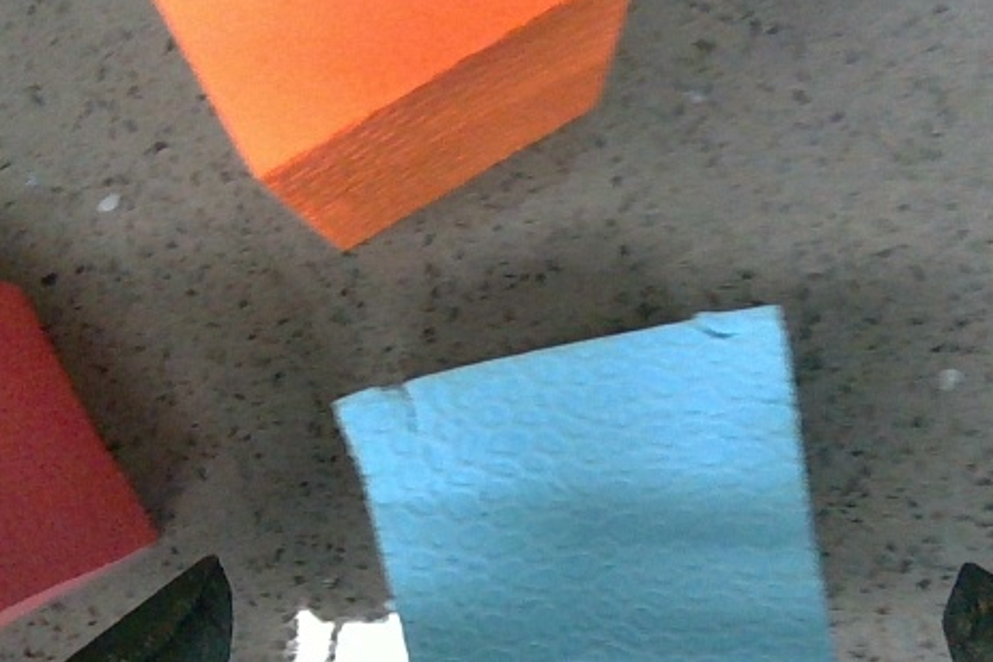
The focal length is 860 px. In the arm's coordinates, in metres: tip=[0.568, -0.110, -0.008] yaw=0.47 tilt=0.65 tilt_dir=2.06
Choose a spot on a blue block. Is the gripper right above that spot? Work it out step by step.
Blue block: pixel (594, 506)
Going straight down, the gripper lands at: (568, 612)
Offset right in the image ≈ 0.003 m
Offset up in the image ≈ 0.013 m
Image right, in the arm's axes = (cos(yaw), sin(yaw)) = (cos(0.47), sin(0.47)) = (0.892, 0.453)
Image up, in the arm's axes = (-sin(yaw), cos(yaw)) = (-0.453, 0.892)
Move = offset right × image right + offset up × image up = 0.003 × (0.892, 0.453) + 0.013 × (-0.453, 0.892) = (-0.003, 0.013) m
Goal = tip + move = (0.568, -0.110) + (-0.003, 0.013) = (0.565, -0.097) m
Distance to move = √((-0.003)² + 0.013²) = 0.013 m
Lined up (within 0.02 m)? 0.013 < 0.02, so yes
